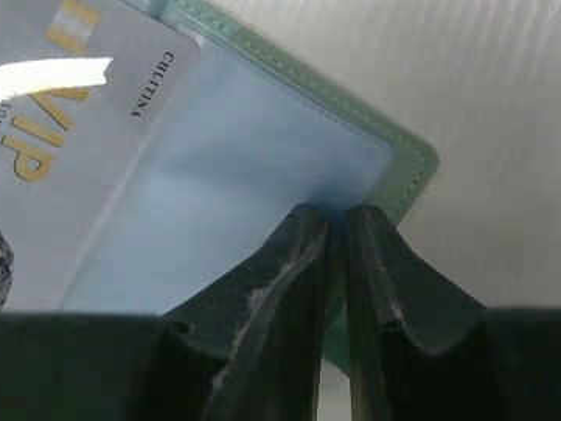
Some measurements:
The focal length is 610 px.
(1) At what distance from the camera does the spot at column 170, row 243 appear?
A. 28.1 cm
B. 51.2 cm
C. 15.5 cm
Solution: C
(2) I want to know how far the spot at column 207, row 269 is from the camera.
A. 39.9 cm
B. 25.0 cm
C. 15.6 cm
D. 63.8 cm
Solution: C
(3) Checking: how far is the spot at column 319, row 103 from my camera right now?
A. 5.7 cm
B. 13.9 cm
C. 8.9 cm
Solution: B
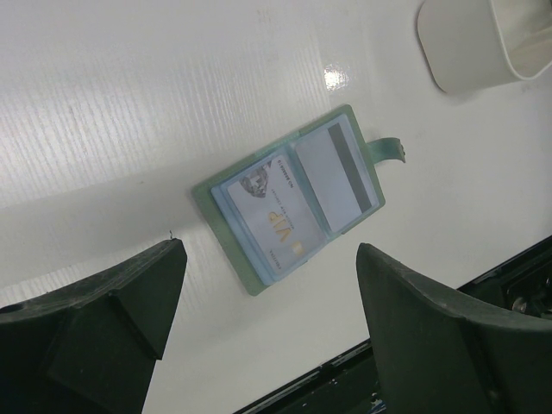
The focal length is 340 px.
(4) At what distance from the camera does the spot at column 272, row 189 appear?
A. 42.4 cm
B. 27.4 cm
Solution: B
(5) I want to know how far the spot at column 192, row 193 is from the camera.
A. 25.3 cm
B. 5.9 cm
C. 2.8 cm
D. 12.2 cm
Solution: A
(6) Checking: how far is the spot at column 455, row 159 from my camera right now?
A. 36.7 cm
B. 52.8 cm
C. 76.1 cm
Solution: A
